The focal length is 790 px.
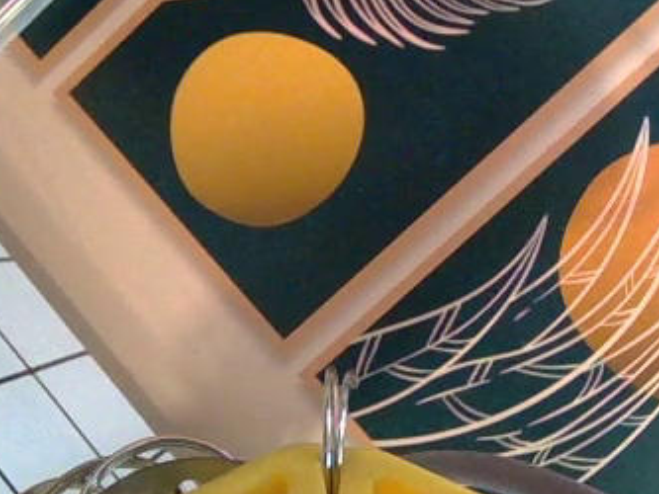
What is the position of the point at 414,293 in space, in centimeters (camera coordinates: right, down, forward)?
(7.5, 4.0, 69.4)

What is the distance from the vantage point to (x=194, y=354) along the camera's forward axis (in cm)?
71.8

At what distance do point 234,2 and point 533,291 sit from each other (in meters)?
0.372

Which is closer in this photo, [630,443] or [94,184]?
[630,443]

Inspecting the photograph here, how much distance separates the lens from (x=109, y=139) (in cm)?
72.4

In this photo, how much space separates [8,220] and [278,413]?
313 mm

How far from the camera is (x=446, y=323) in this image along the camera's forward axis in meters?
0.691

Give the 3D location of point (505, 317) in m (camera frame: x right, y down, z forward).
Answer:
(0.152, 0.060, 0.685)

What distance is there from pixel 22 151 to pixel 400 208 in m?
0.362

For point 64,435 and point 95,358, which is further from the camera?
point 95,358

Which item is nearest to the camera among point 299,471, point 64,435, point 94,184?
point 299,471

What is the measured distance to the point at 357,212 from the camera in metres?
0.698

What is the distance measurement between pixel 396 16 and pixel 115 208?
1.022 ft

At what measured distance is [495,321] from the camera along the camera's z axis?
686mm

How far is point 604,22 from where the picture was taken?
668 millimetres

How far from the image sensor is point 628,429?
26.55 inches

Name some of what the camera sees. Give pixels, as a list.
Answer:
- keyring (333, 417)

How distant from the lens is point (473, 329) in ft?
2.258
